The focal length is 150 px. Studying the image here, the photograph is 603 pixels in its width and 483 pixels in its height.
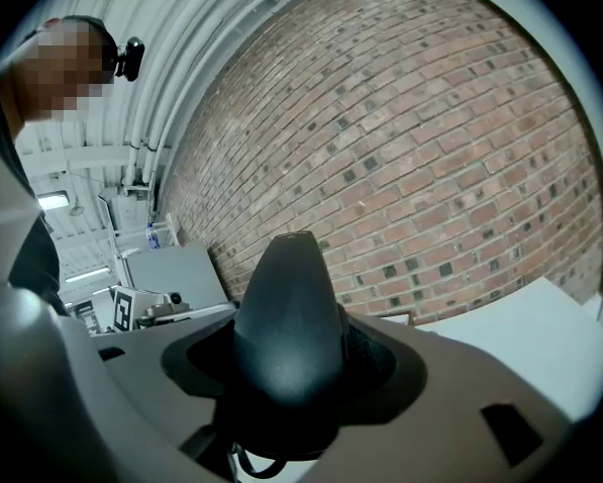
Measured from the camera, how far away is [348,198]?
0.50 m

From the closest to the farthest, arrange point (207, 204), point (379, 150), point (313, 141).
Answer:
point (379, 150) → point (313, 141) → point (207, 204)

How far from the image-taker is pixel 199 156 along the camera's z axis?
0.91 metres

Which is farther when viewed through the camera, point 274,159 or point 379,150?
point 274,159

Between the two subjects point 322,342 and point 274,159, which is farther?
point 274,159

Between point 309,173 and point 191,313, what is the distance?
557 millimetres

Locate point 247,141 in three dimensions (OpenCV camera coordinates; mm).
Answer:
(-266, -503, 661)

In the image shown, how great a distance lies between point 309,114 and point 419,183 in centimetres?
46.5

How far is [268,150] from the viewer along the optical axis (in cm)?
61.4

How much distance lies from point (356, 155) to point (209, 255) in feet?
3.83

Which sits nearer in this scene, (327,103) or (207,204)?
(327,103)

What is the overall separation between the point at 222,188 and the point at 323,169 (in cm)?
63.7

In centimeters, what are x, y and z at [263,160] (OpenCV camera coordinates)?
(-17.5, -37.6, 64.0)

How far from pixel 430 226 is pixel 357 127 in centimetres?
39.9

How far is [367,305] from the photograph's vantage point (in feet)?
1.80

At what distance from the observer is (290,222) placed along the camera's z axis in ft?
2.11

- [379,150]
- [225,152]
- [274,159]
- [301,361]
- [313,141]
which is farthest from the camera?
[225,152]

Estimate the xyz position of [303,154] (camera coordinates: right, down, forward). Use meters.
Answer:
(0.010, -0.339, 0.544)

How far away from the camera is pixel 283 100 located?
20.49 inches

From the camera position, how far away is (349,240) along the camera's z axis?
0.54 meters

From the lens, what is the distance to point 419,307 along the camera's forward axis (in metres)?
0.45

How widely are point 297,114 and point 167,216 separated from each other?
1547 millimetres

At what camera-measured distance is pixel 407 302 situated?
18.53 inches
